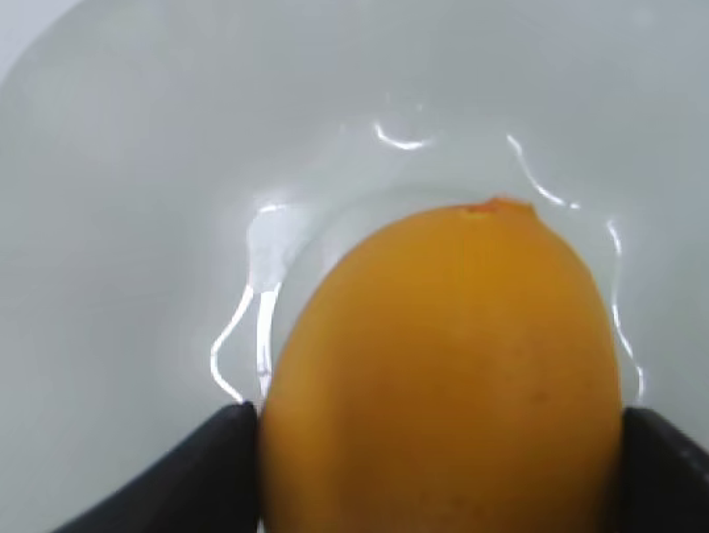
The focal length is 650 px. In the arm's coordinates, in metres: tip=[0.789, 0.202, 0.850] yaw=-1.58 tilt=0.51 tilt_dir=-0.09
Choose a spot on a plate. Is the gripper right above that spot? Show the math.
Plate: pixel (191, 131)
Spot straight below the gripper: (436, 471)
Error right in the picture ≈ -0.057 m
Error up in the picture ≈ 0.074 m
Picture right, in the arm's axes = (cos(yaw), sin(yaw)) = (cos(-1.58), sin(-1.58)) = (-0.009, -1.000)
Picture up, in the arm's axes = (-sin(yaw), cos(yaw)) = (1.000, -0.009)
Move = error right × picture right + error up × picture up = -0.057 × (-0.009, -1.000) + 0.074 × (1.000, -0.009) = (0.075, 0.056) m
Target = tip + move = (0.789, 0.202) + (0.075, 0.056) = (0.864, 0.258) m
Distance to move = √(0.075² + 0.056²) = 0.094 m
Lined up (within 0.02 m)? 0.094 ≥ 0.02, so no
